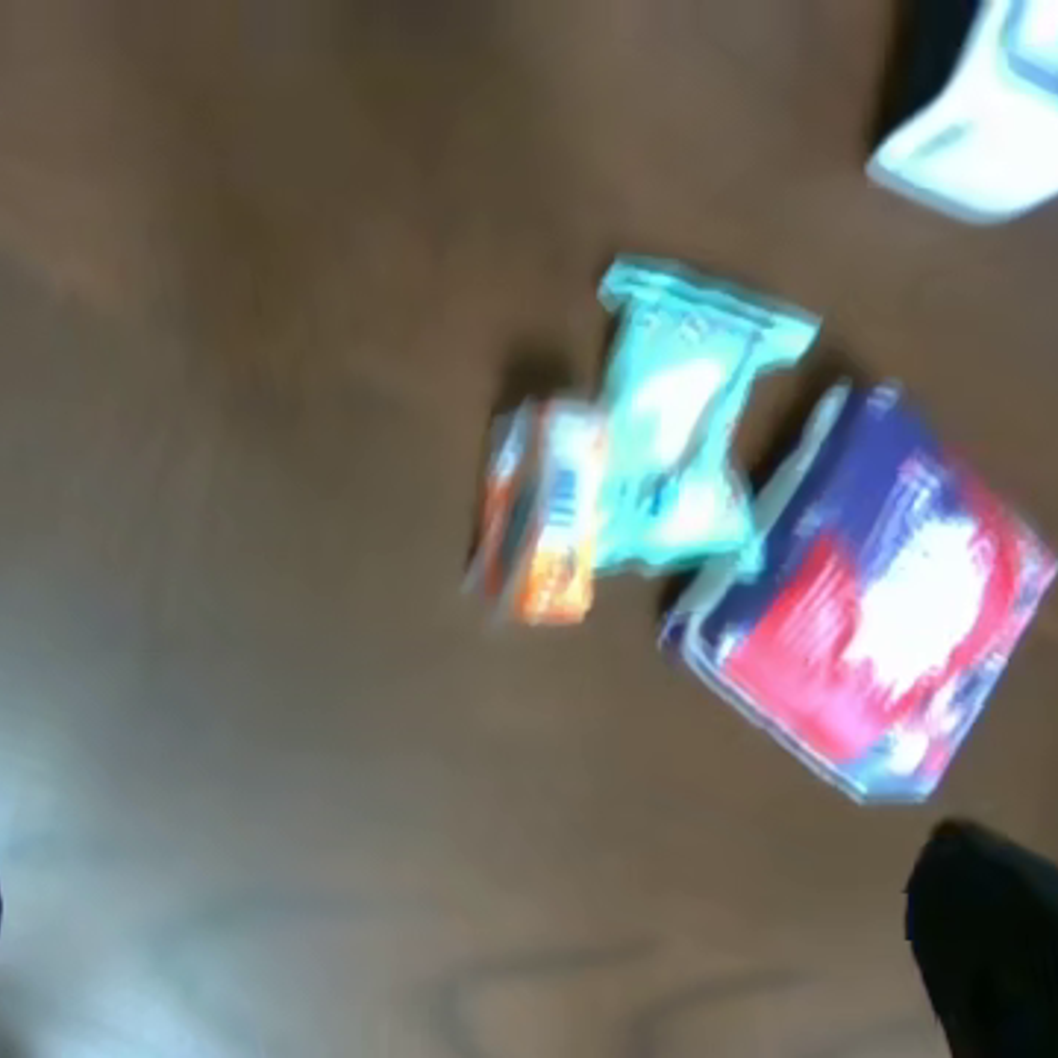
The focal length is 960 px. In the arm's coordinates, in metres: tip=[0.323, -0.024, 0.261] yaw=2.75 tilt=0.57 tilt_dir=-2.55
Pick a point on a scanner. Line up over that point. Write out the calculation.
Scanner: at (1033, 86)
Going straight down, the gripper lands at: (201, 628)
Error right in the picture ≈ 0.318 m
Error up in the picture ≈ 0.222 m
Picture right, in the arm's axes = (cos(yaw), sin(yaw)) = (cos(2.75), sin(2.75)) = (-0.924, 0.382)
Picture up, in the arm's axes = (-sin(yaw), cos(yaw)) = (-0.382, -0.924)
Move = error right × picture right + error up × picture up = 0.318 × (-0.924, 0.382) + 0.222 × (-0.382, -0.924) = (-0.379, -0.084) m
Goal = tip + move = (0.323, -0.024) + (-0.379, -0.084) = (-0.056, -0.108) m
Length of the move = √((-0.379)² + (-0.084)²) = 0.388 m
Already lined up (within 0.02 m)? 0.388 ≥ 0.02, so no
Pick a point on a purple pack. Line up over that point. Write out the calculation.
Purple pack: at (871, 589)
Going straight down, the gripper lands at: (201, 628)
Error right in the picture ≈ 0.244 m
Error up in the picture ≈ 0.016 m
Picture right, in the arm's axes = (cos(yaw), sin(yaw)) = (cos(2.75), sin(2.75)) = (-0.924, 0.382)
Picture up, in the arm's axes = (-sin(yaw), cos(yaw)) = (-0.382, -0.924)
Move = error right × picture right + error up × picture up = 0.244 × (-0.924, 0.382) + 0.016 × (-0.382, -0.924) = (-0.232, 0.078) m
Goal = tip + move = (0.323, -0.024) + (-0.232, 0.078) = (0.091, 0.054) m
Length of the move = √((-0.232)² + 0.078²) = 0.245 m
Already lined up (within 0.02 m)? 0.245 ≥ 0.02, so no
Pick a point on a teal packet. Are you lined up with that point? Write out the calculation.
Teal packet: at (683, 412)
Going straight down, the gripper lands at: (201, 628)
Error right in the picture ≈ 0.176 m
Error up in the picture ≈ 0.084 m
Picture right, in the arm's axes = (cos(yaw), sin(yaw)) = (cos(2.75), sin(2.75)) = (-0.924, 0.382)
Picture up, in the arm's axes = (-sin(yaw), cos(yaw)) = (-0.382, -0.924)
Move = error right × picture right + error up × picture up = 0.176 × (-0.924, 0.382) + 0.084 × (-0.382, -0.924) = (-0.195, -0.010) m
Goal = tip + move = (0.323, -0.024) + (-0.195, -0.010) = (0.128, -0.034) m
Length of the move = √((-0.195)² + (-0.010)²) = 0.195 m
Lined up (within 0.02 m)? 0.195 ≥ 0.02, so no
